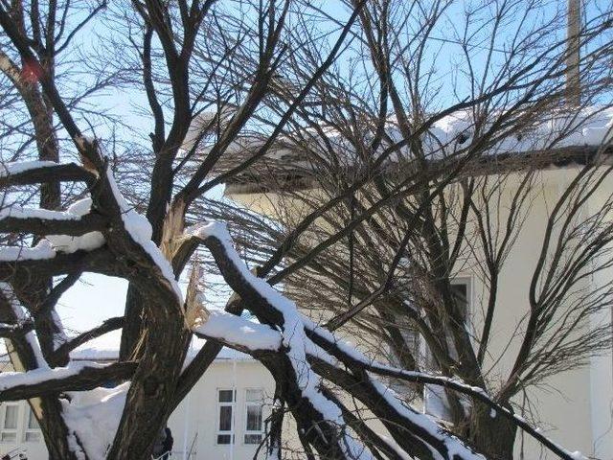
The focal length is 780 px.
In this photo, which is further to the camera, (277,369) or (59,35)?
(59,35)

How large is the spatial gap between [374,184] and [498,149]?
44.6 inches

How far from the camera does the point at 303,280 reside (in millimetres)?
7656

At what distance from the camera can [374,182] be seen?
6.53 metres

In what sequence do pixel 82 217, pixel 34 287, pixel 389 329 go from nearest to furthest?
1. pixel 82 217
2. pixel 34 287
3. pixel 389 329

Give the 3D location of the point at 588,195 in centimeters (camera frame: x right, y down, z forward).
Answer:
(256, -31, 709)

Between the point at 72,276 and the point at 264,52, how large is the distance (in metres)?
2.03

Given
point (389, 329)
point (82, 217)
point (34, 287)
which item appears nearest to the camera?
point (82, 217)

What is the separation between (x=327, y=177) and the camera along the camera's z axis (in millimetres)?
6695

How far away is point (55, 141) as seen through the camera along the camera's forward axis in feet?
19.6

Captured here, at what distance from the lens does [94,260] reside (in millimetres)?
4066

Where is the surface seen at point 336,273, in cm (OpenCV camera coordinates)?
(29, 41, 738)

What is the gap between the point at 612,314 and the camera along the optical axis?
788 centimetres

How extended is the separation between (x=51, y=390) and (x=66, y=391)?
21 centimetres

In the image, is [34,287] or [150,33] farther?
[150,33]

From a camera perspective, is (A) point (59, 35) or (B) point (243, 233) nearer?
(A) point (59, 35)

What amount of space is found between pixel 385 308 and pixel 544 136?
209cm

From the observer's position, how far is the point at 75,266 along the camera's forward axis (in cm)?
407

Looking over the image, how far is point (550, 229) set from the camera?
6.92 metres

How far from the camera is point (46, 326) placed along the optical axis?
5.61 m

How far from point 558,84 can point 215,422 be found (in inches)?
611

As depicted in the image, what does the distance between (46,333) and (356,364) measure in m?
2.51

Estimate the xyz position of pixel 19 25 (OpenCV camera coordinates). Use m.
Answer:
(-2.13, -1.52, 5.80)
